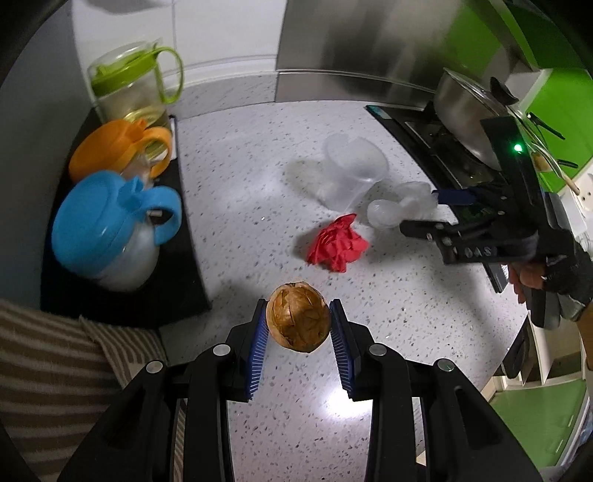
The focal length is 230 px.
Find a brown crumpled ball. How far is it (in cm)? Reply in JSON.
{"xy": [298, 321], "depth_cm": 11.1}
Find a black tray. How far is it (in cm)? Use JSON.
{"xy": [185, 260], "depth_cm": 19.5}
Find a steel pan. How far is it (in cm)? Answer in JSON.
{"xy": [467, 111], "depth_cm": 22.5}
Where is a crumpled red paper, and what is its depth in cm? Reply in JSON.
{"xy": [335, 247], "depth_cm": 19.1}
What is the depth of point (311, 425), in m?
0.154
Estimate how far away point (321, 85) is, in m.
0.330
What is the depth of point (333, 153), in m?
0.218
